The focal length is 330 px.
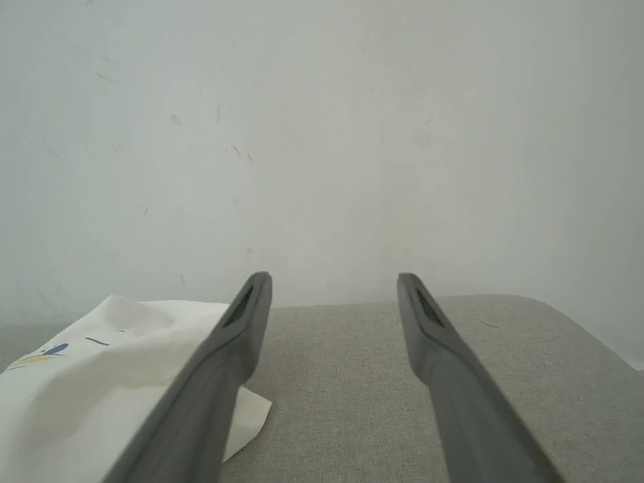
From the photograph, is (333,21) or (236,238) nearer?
(333,21)

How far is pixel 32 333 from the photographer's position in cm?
44.2

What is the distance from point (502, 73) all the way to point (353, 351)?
1.388ft

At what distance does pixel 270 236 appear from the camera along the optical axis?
54.4 centimetres

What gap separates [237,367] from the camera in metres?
0.08

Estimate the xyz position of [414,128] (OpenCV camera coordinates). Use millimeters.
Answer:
(134, -164, 474)

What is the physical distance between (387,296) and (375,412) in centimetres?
32.4

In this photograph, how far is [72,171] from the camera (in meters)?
0.51

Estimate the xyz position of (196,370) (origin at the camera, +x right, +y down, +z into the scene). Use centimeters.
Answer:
(-2.8, 2.9, 7.4)

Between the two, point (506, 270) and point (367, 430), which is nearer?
point (367, 430)

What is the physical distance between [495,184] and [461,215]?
69mm

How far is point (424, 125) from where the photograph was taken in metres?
0.47

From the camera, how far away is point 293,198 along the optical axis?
51.9 centimetres

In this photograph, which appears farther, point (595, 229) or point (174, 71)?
point (595, 229)

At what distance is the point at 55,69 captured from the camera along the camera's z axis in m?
0.45

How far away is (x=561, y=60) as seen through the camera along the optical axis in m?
0.43

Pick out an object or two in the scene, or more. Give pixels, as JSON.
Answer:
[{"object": "white cloth", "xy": [76, 403]}]

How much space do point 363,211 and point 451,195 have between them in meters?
0.14
